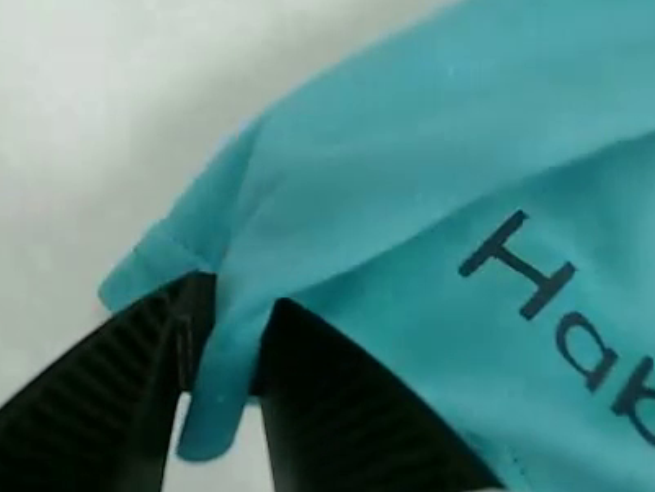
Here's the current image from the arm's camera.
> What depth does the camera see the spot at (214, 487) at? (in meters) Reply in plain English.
The distance from the camera to the spot at (214, 487) is 0.178 m.
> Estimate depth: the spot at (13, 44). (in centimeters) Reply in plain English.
The distance between the lens and the spot at (13, 44) is 14.9 cm.
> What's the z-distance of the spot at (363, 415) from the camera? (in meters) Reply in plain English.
The spot at (363, 415) has a depth from the camera of 0.099 m.
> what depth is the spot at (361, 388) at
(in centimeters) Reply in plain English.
Looking through the camera, the spot at (361, 388) is about 10.5 cm away.
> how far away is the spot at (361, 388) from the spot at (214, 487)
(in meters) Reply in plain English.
From the spot at (214, 487) to the spot at (361, 388) it is 0.088 m.
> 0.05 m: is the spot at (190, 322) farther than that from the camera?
Yep.
